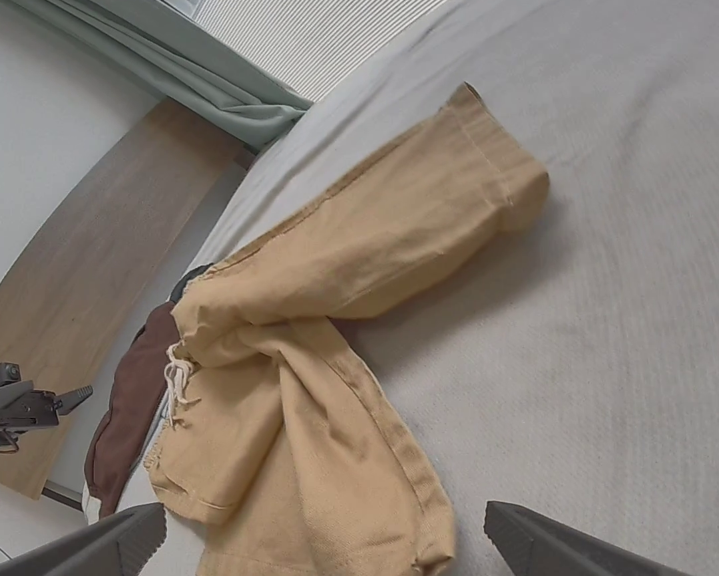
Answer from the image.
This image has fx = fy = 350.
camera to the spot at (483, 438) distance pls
Roughly 0.121m.
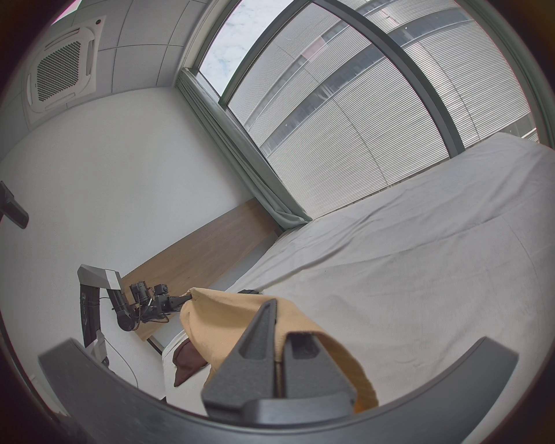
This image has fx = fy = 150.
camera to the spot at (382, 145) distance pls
Roughly 0.828m.
